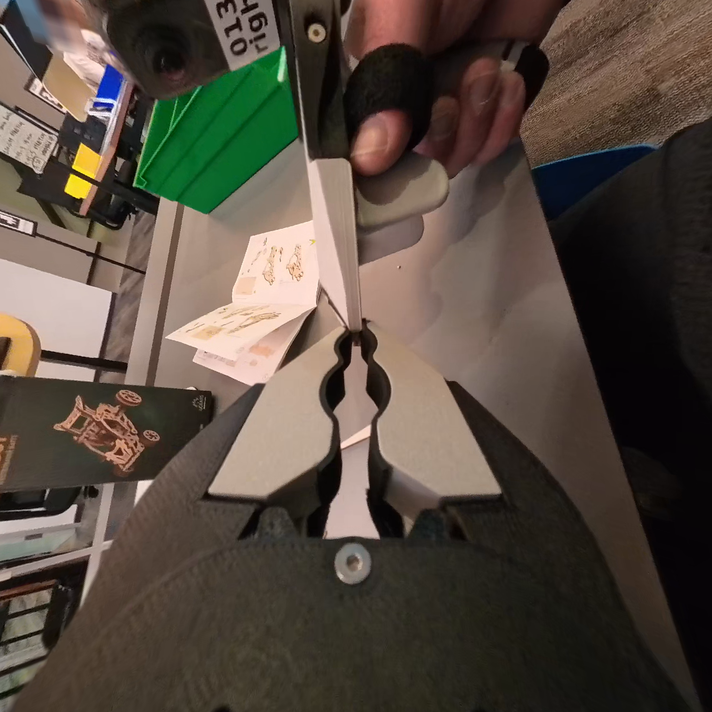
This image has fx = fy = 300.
- the point at (697,291) z distance from camera: 12cm
- the point at (9,140) observed depth: 117cm
- camera-to-point at (608,414) distance: 13cm
